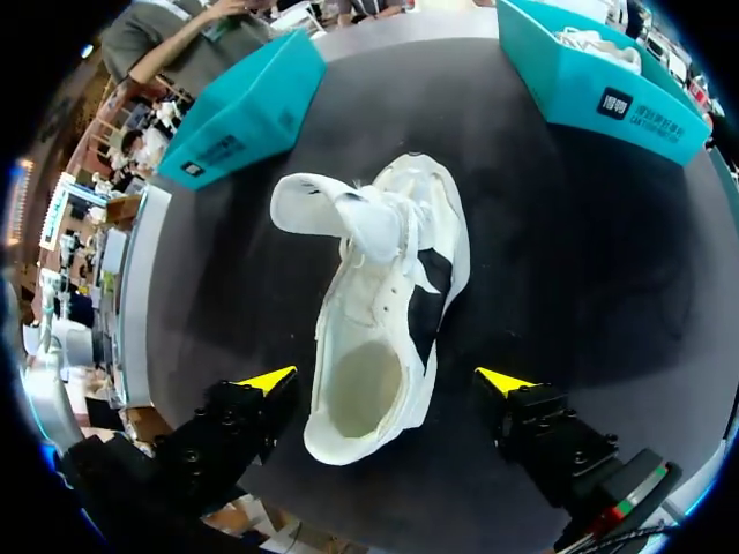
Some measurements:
What distance is the shoe near 388,289 from the camera at? Use m. Round it.
0.15 meters
Give me the range from the camera to the spot at pixel 320,172. Use m. Round it.
0.32 meters
Give the depth of the spot at pixel 484,453 relative to the camera. Use m. Round it.
0.20 meters
Quick one: depth of the spot at pixel 330,151? Use m. Round it.
0.33 meters
For this image, is the camera closer to the spot at pixel 244,283 or not, when compared with the spot at pixel 412,161? (Y/N)
N
What depth would a depth sensor at the camera report for the spot at pixel 236,313? Use m. Round it.
0.33 meters
How distant is the shoe near 388,289 from the spot at pixel 320,172? Use m. Round it.
0.26 meters
